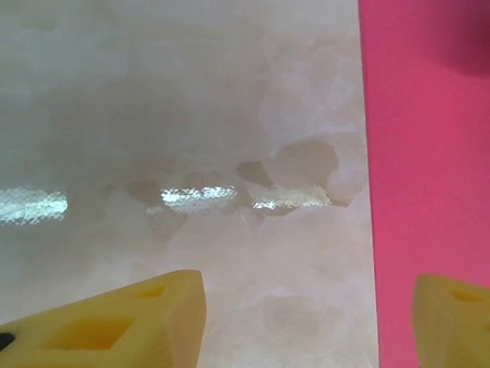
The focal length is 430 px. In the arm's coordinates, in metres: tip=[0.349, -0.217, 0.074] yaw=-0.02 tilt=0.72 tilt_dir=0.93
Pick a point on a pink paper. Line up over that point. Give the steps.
Pink paper: pixel (455, 171)
Spot straight below the gripper: (227, 253)
Offset right in the picture ≈ 0.101 m
Offset up in the picture ≈ 0.030 m
Picture right, in the arm's axes = (cos(yaw), sin(yaw)) = (cos(-0.02), sin(-0.02)) = (1.000, -0.020)
Picture up, in the arm's axes = (-sin(yaw), cos(yaw)) = (0.020, 1.000)
Move = offset right × picture right + offset up × picture up = 0.101 × (1.000, -0.020) + 0.030 × (0.020, 1.000) = (0.102, 0.028) m
Target = tip + move = (0.349, -0.217) + (0.102, 0.028) = (0.451, -0.189) m
Length of the move = √(0.102² + 0.028²) = 0.106 m
Lined up to begin with (within 0.02 m)? 0.106 ≥ 0.02, so no
